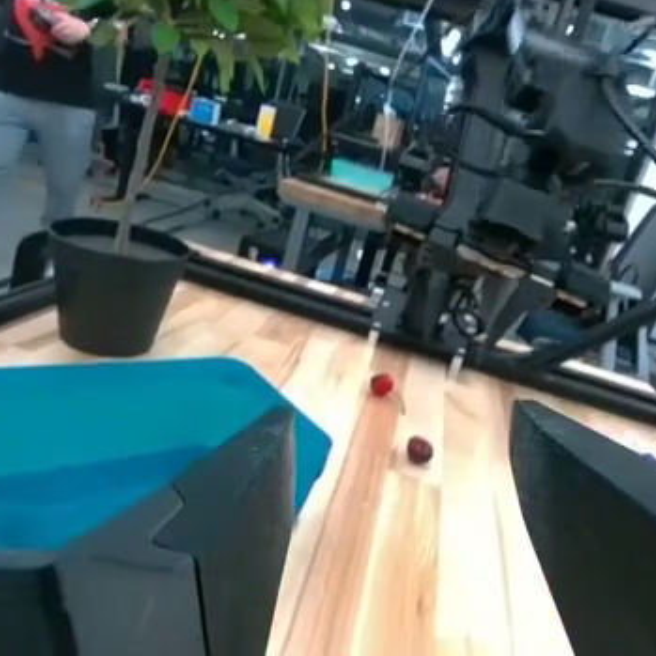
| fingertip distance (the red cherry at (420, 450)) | 41.8 cm |
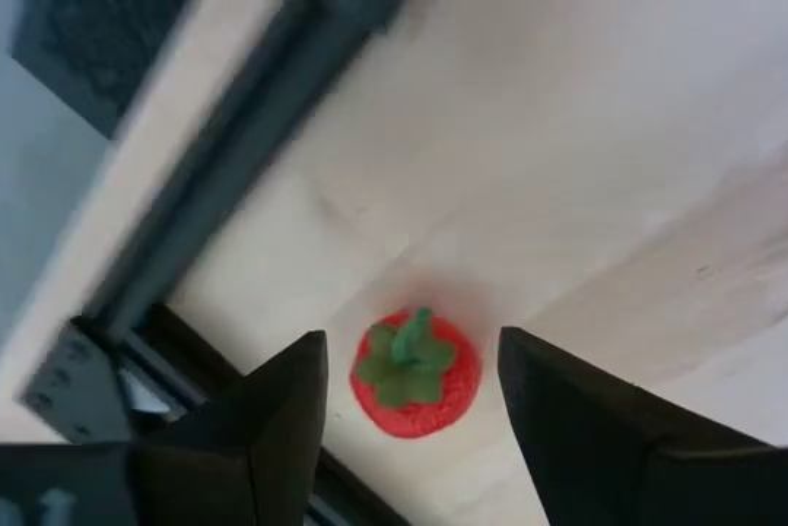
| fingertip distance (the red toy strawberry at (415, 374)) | 3.2 cm |
